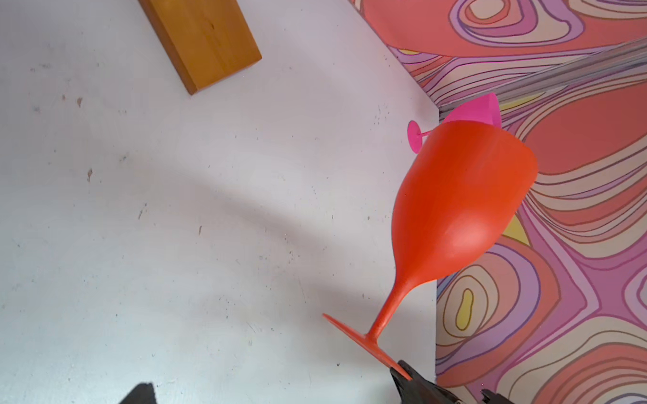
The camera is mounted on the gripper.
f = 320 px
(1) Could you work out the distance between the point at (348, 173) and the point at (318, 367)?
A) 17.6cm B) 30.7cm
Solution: B)
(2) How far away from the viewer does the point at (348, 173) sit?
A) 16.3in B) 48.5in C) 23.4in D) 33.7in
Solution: C)
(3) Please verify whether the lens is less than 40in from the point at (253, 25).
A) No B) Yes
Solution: B)
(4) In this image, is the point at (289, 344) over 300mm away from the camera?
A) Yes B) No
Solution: A)
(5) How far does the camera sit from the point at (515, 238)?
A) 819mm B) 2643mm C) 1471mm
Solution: A)
